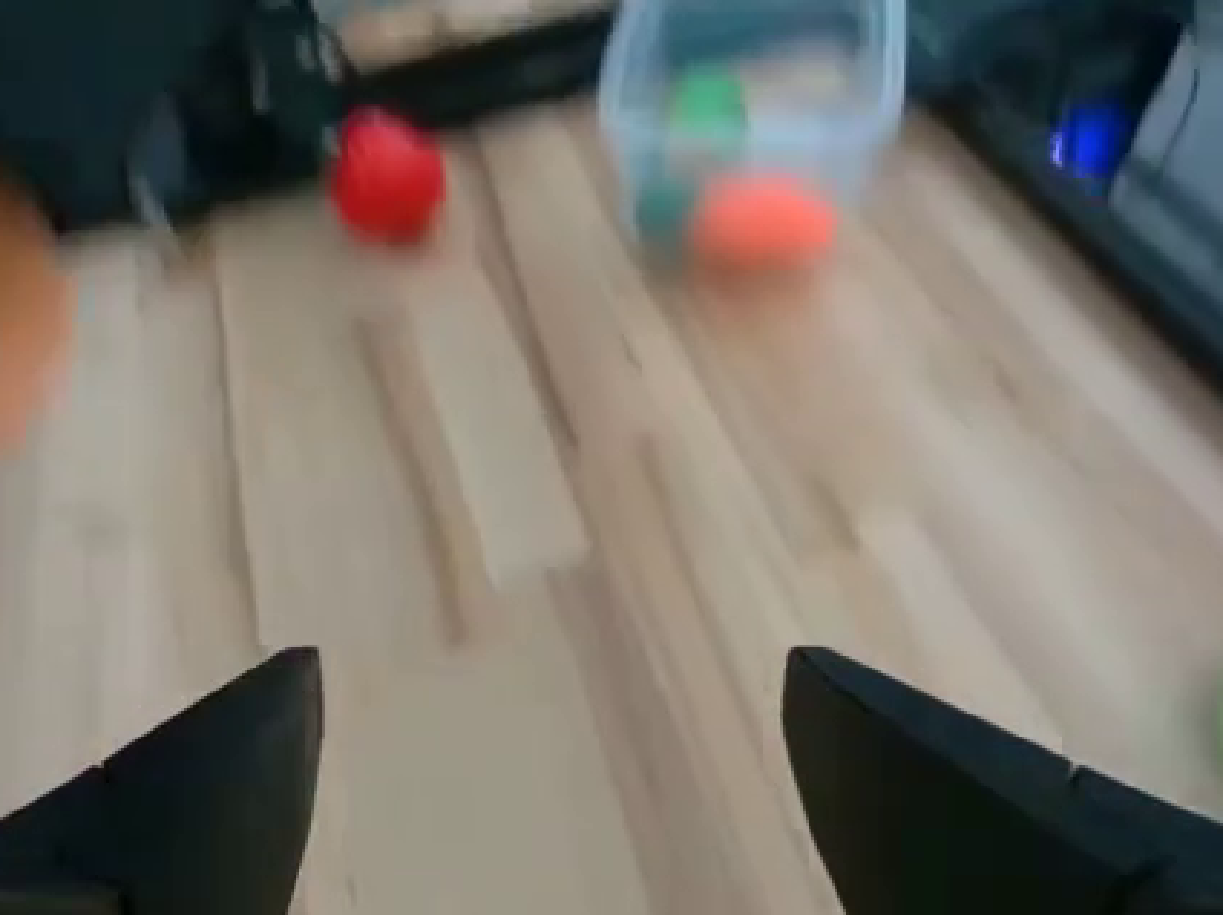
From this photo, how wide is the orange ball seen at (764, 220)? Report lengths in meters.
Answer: 0.042 meters
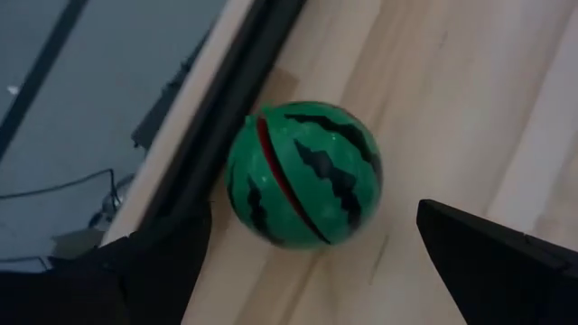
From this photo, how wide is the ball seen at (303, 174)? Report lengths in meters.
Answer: 0.058 meters
